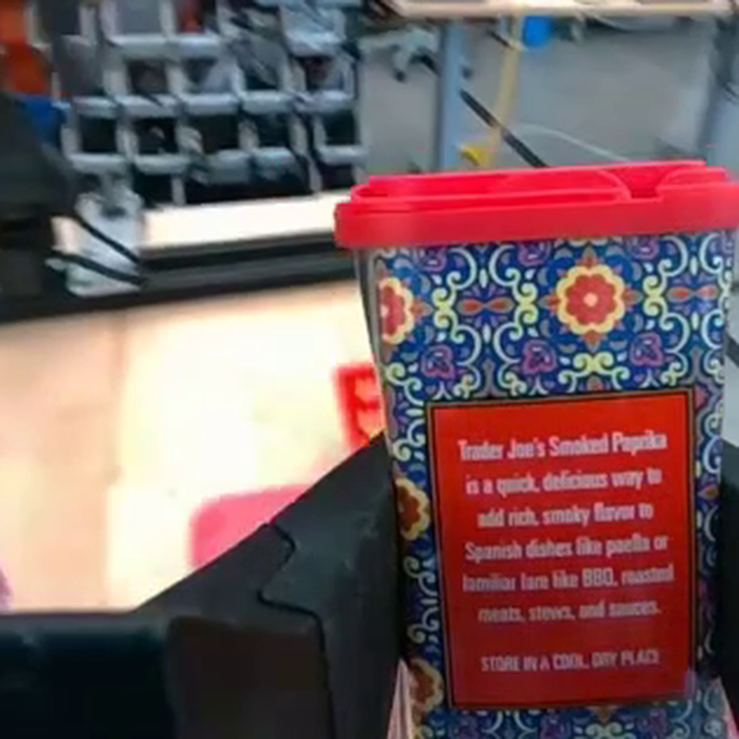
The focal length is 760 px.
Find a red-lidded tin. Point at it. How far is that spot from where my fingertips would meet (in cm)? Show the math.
Where the fingertips would meet: pixel (540, 457), depth ≈ 10.9 cm
Red-lidded tin: pixel (548, 274), depth ≈ 8.3 cm
Forward = object depth − fingertip depth = 8.3 − 10.9 = -2.6 cm
Right of the fingertips ≈ -0.2 cm
Down from the fingertips ≈ -2.4 cm
Total distance = √(forward² + right² + down²) = √((-2.6)² + (-0.2)² + (-2.4)²) = 3.5 cm
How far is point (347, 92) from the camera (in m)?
2.169
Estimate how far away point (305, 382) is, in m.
0.587
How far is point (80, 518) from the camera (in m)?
0.464
